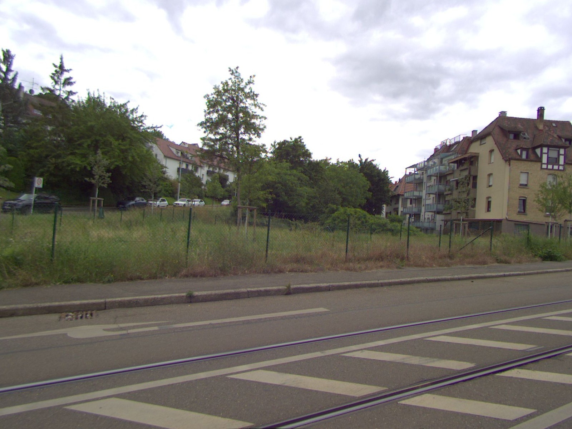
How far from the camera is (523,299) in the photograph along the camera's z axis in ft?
22.8

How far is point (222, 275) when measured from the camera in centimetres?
812

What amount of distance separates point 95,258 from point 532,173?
51.0m

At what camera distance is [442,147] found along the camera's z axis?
63.4m

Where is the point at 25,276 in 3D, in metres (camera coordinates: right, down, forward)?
(-5.08, 1.15, 6.63)

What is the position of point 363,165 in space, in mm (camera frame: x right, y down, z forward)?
(15436, -9360, 71395)

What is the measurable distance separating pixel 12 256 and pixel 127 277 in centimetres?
221

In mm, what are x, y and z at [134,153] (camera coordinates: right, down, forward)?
(-15274, -5850, 34852)

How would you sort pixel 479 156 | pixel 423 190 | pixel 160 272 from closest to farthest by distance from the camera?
pixel 160 272, pixel 479 156, pixel 423 190

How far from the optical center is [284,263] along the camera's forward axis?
365 inches

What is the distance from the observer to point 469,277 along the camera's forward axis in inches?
387

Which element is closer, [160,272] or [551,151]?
[160,272]

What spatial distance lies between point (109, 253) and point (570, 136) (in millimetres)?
57718

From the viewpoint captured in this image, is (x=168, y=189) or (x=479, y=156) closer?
(x=479, y=156)

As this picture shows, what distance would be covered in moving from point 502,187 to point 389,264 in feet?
135

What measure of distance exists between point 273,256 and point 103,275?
406 centimetres

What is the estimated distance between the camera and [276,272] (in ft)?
28.0

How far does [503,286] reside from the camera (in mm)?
8300

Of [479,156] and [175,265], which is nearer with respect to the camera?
[175,265]

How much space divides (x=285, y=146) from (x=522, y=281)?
49747 mm

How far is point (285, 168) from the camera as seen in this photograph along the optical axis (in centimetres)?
5164

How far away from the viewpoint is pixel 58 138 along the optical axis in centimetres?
3422

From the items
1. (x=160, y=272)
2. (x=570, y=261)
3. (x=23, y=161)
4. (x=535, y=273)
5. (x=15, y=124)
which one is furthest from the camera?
(x=15, y=124)
